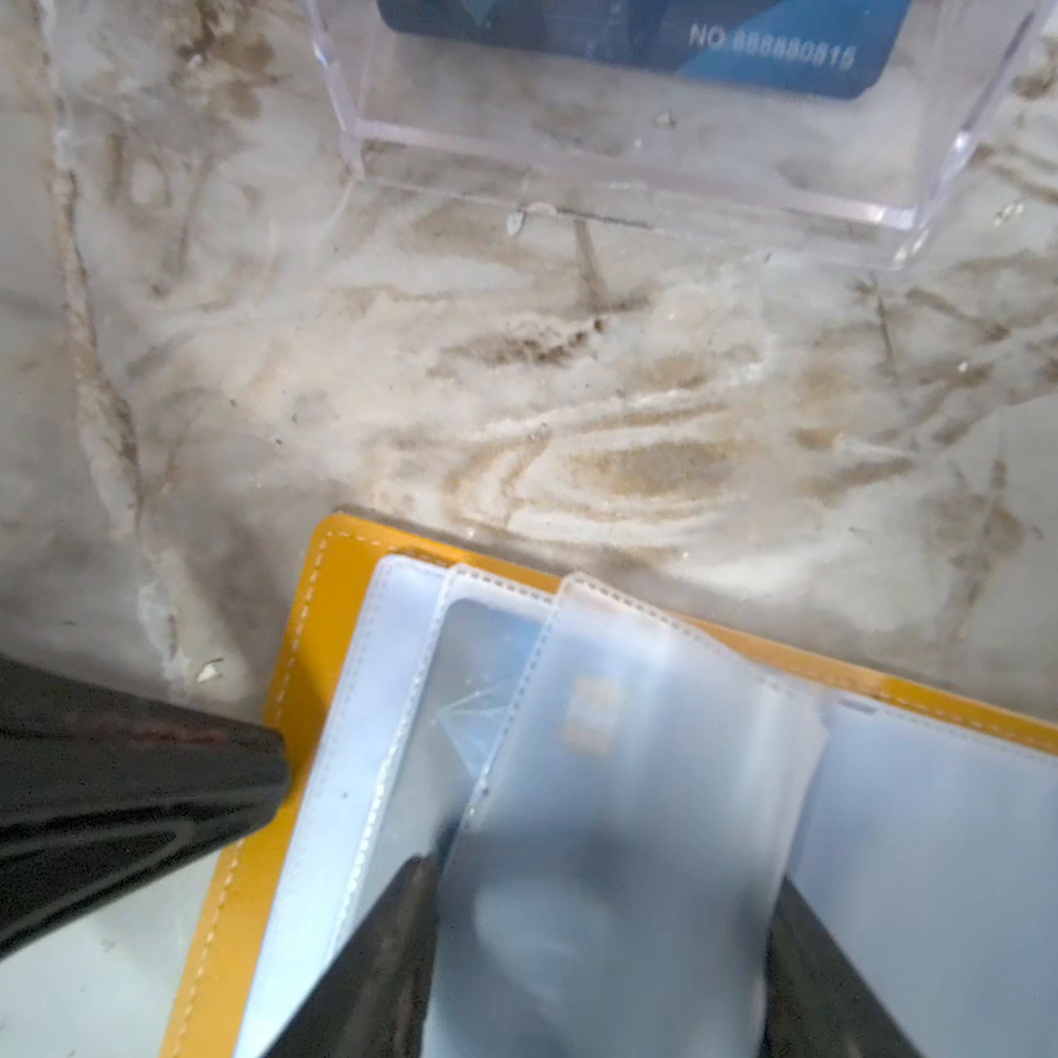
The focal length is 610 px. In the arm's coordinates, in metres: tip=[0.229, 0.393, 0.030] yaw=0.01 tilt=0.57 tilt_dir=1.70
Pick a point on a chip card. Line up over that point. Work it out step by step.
Chip card: pixel (595, 708)
Spot straight below the gripper: (588, 857)
Error right in the picture ~ 0.001 m
Error up in the picture ~ 0.026 m
Picture right, in the arm's axes = (cos(yaw), sin(yaw)) = (cos(0.01), sin(0.01)) = (1.000, 0.010)
Picture up, in the arm's axes = (-sin(yaw), cos(yaw)) = (-0.010, 1.000)
Move = error right * picture right + error up * picture up = 0.001 * (1.000, 0.010) + 0.026 * (-0.010, 1.000) = (0.001, 0.026) m
Target = tip + move = (0.229, 0.393) + (0.001, 0.026) = (0.230, 0.419) m
Distance to move = sqrt(0.001**2 + 0.026**2) = 0.026 m
Lined up before the move (within 0.02 m)? 0.026 >= 0.02, so no
